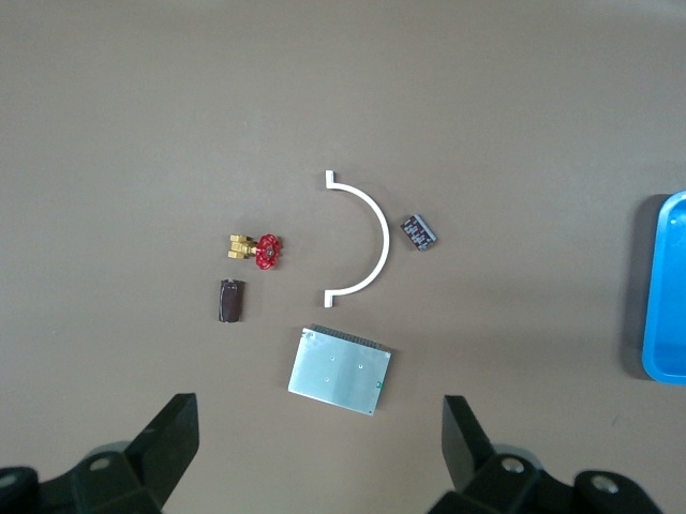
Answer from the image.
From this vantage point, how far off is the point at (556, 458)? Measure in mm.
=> About 618 millimetres.
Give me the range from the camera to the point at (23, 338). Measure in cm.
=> About 68.0 centimetres.
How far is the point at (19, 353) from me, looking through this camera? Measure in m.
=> About 0.682 metres.
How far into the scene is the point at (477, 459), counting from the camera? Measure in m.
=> About 0.114 metres.
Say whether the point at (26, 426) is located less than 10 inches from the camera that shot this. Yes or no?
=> No.
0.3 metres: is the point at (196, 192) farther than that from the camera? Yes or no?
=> Yes.
